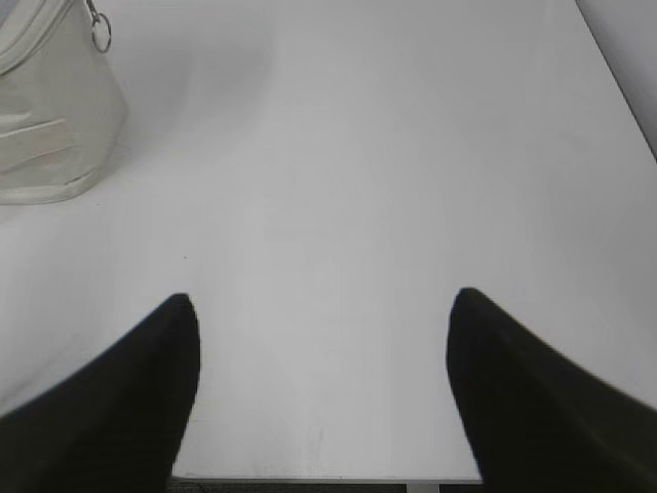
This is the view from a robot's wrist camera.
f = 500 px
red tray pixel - Not in frame
